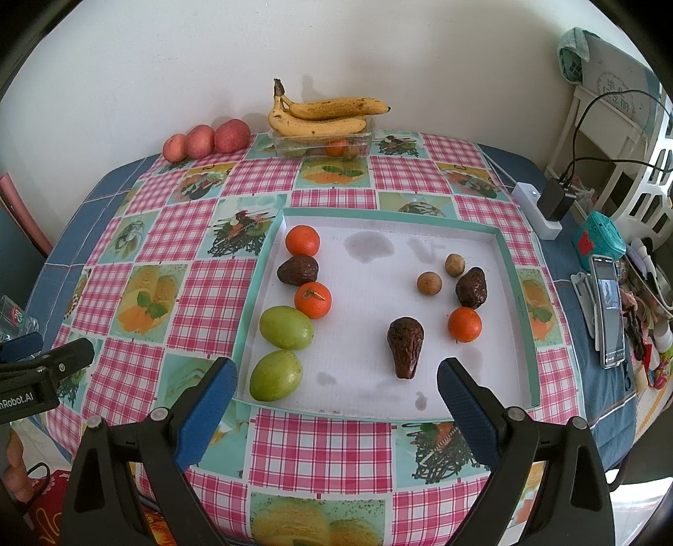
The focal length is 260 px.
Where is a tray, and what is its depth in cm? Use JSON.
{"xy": [349, 380], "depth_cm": 22.6}
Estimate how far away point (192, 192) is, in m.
0.385
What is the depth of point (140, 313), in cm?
26.7
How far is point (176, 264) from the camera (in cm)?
30.7
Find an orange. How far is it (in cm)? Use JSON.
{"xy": [311, 298], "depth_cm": 23.8}
